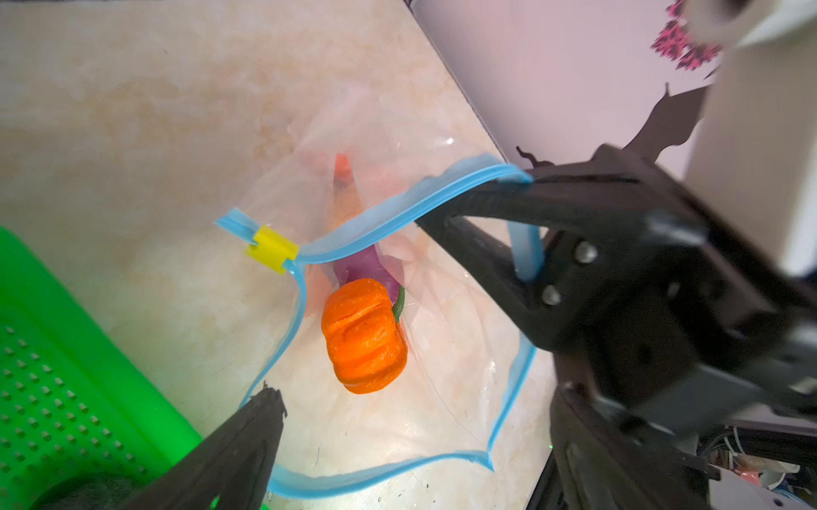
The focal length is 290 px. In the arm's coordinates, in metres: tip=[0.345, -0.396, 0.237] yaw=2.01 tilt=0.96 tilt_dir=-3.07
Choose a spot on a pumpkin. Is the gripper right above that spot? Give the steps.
Pumpkin: pixel (367, 346)
Going straight down, the gripper lands at: (305, 385)
Error right in the image ≈ 0.017 m
Error up in the image ≈ 0.025 m
Image right, in the arm's axes = (cos(yaw), sin(yaw)) = (cos(2.01), sin(2.01)) = (-0.425, 0.905)
Image up, in the arm's axes = (-sin(yaw), cos(yaw)) = (-0.905, -0.425)
Move = error right · image right + error up · image up = 0.017 · (-0.425, 0.905) + 0.025 · (-0.905, -0.425) = (-0.030, 0.005) m
Goal = tip + move = (0.345, -0.396) + (-0.030, 0.005) = (0.315, -0.391) m
Length of the move = √((-0.030)² + 0.005²) = 0.030 m
Lined up (within 0.02 m)? 0.030 ≥ 0.02, so no
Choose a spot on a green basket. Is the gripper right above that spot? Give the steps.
Green basket: pixel (86, 418)
Going straight down, the gripper lands at: (305, 385)
Error right in the image ≈ -0.147 m
Error up in the image ≈ -0.017 m
Image right, in the arm's axes = (cos(yaw), sin(yaw)) = (cos(2.01), sin(2.01)) = (-0.425, 0.905)
Image up, in the arm's axes = (-sin(yaw), cos(yaw)) = (-0.905, -0.425)
Move = error right · image right + error up · image up = -0.147 · (-0.425, 0.905) + (-0.017) · (-0.905, -0.425) = (0.078, -0.126) m
Goal = tip + move = (0.345, -0.396) + (0.078, -0.126) = (0.423, -0.522) m
Length of the move = √(0.078² + (-0.126)²) = 0.148 m
Lined up (within 0.02 m)? 0.148 ≥ 0.02, so no
